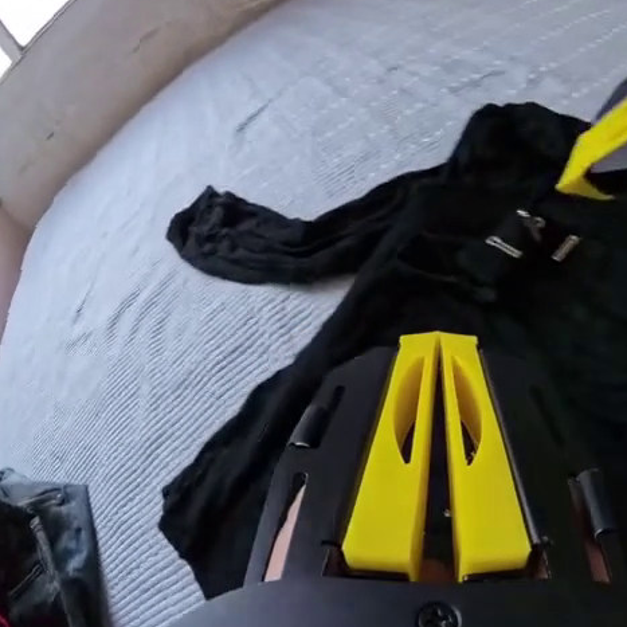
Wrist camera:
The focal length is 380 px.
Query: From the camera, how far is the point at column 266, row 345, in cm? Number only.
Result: 35.2
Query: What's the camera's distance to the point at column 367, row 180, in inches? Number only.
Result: 15.4
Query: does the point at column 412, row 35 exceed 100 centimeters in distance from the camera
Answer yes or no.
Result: No.
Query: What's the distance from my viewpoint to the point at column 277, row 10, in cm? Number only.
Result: 128.0
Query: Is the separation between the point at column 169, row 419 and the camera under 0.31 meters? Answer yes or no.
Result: No.
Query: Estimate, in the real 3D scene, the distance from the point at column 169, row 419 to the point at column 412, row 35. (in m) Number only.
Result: 0.685
